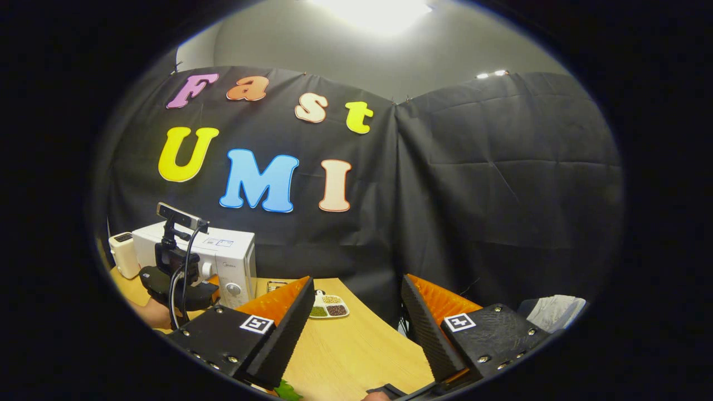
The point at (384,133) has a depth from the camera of 105.8 cm.
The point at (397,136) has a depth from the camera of 105.8 cm.
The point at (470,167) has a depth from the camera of 67.3 cm.
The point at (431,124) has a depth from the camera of 86.3 cm.
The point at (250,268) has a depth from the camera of 45.1 cm.
